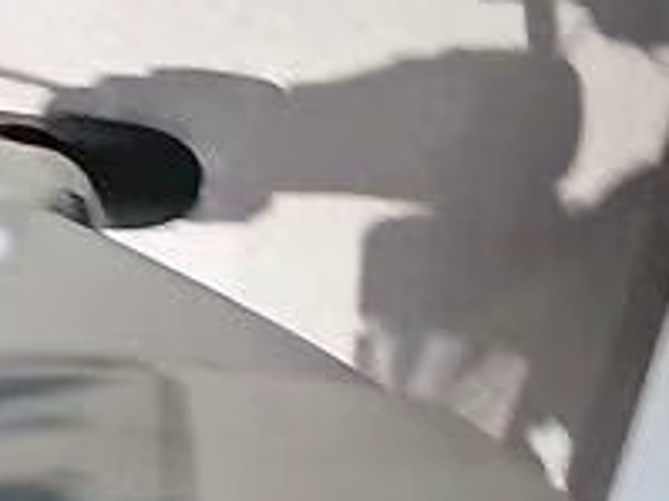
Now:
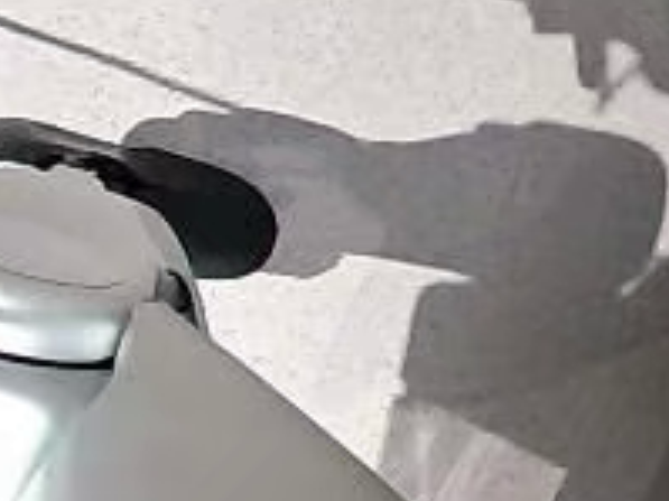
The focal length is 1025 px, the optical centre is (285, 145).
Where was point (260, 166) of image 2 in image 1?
[181, 118]
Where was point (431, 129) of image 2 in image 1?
[343, 56]
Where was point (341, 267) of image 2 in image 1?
[272, 205]
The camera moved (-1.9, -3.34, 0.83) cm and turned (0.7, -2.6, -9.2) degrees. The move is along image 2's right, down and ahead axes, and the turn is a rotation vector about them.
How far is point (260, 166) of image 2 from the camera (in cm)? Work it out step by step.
Same point in image 1: (181, 118)
Lens distortion: small
Corrected for the turn = (181, 118) rotated by (-0.7, 2.6, 9.2) degrees = (232, 118)
Parallax in y = 118 - 166 = -48 px
Pixels from centre = 118 - 145 = -27 px
Depth = (focal length · move down - pixels from centre · move ahead) / parallax = (1025 · (-3.34) - (-27) · 0.83) / (-48) = (-3423.5 - (-22.41)) / (-48) = -3401.09 / (-48) = 70.9 cm
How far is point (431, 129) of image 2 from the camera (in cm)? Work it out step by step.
Same point in image 1: (343, 56)
Lens distortion: small
Corrected for the turn = (343, 56) rotated by (-0.7, 2.6, 9.2) degrees = (402, 82)
Parallax in y = 82 - 129 = -47 px
Pixels from centre = 82 - 145 = -63 px
Depth = (focal length · move down - pixels from centre · move ahead) / parallax = (1025 · (-3.34) - (-63) · 0.83) / (-47) = (-3423.5 - (-52.29)) / (-47) = -3371.21 / (-47) = 71.7 cm
